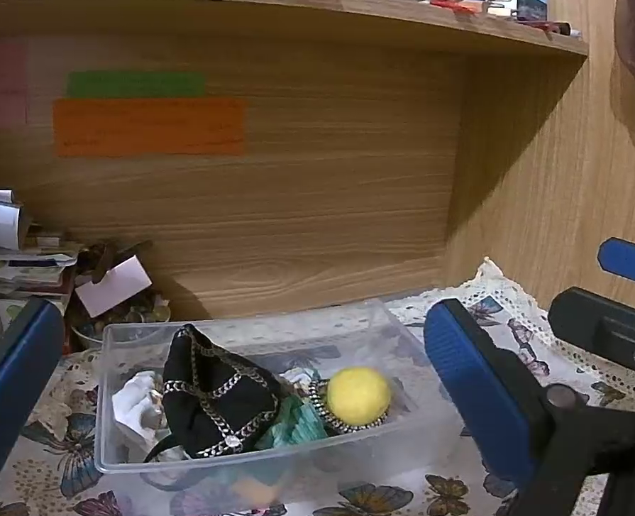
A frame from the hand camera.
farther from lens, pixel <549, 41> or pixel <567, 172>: pixel <567, 172>
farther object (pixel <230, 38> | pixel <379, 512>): pixel <230, 38>
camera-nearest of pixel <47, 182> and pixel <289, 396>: pixel <289, 396>
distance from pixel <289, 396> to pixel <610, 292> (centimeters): 35.5
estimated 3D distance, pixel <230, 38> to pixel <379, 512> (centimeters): 46.5
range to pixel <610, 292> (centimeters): 40.1
